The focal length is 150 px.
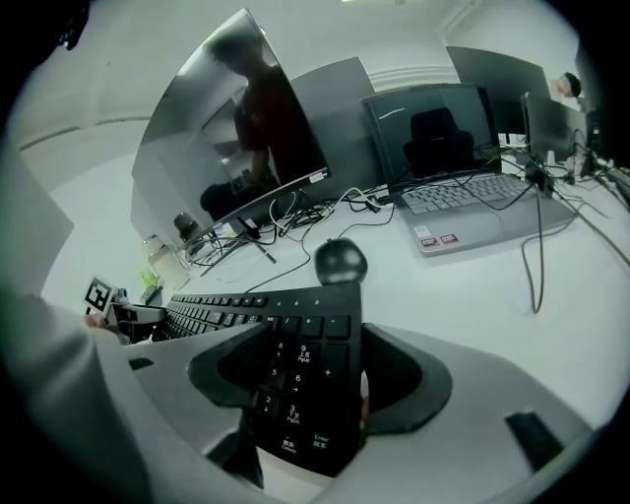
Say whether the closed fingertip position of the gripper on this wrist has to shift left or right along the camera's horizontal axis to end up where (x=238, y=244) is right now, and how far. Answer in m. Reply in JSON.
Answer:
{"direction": "left", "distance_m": 0.265}

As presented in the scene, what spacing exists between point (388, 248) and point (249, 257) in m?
0.323

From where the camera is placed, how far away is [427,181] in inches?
11.17

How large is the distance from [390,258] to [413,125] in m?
0.305

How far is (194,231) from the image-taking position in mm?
405

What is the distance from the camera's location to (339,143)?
0.340 meters

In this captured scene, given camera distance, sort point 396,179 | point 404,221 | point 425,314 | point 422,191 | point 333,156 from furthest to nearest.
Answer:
point 333,156, point 396,179, point 422,191, point 404,221, point 425,314

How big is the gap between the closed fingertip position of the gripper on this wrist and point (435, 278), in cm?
13.5

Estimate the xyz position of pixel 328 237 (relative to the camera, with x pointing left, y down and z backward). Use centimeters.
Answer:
(-2.4, -2.6, -28.7)

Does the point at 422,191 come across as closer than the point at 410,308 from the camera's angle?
No

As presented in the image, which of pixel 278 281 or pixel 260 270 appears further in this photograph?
pixel 260 270

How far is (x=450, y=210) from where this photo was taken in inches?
7.08

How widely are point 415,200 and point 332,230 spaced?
17.5 centimetres

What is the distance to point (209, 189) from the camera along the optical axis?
0.298m

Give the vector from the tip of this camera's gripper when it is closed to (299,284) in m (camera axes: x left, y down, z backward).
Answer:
(0.016, -0.004, -0.103)

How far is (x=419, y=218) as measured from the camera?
0.198 metres

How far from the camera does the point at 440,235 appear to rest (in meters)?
0.155

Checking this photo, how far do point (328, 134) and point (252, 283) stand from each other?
40.3cm

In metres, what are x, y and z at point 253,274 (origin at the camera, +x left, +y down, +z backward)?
(0.128, 0.047, -0.291)

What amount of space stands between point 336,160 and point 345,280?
0.350 m

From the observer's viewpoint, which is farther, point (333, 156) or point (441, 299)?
point (333, 156)

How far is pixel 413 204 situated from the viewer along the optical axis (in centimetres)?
23.4

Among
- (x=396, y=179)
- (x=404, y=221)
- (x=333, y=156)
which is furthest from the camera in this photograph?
(x=333, y=156)

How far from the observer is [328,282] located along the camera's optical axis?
16.9cm

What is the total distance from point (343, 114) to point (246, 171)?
0.913ft

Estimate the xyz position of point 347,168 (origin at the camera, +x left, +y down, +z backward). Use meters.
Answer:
(-0.088, -0.228, -0.378)
